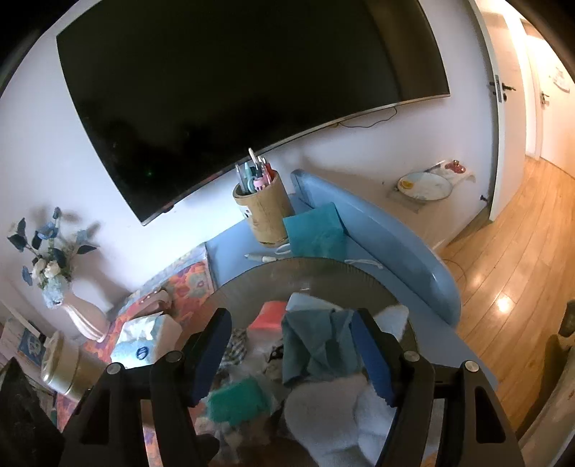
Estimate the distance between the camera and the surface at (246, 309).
28.9 centimeters

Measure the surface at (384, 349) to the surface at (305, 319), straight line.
13.0 centimeters

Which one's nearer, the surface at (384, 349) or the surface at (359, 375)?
the surface at (384, 349)

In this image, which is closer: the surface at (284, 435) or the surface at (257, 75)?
the surface at (284, 435)

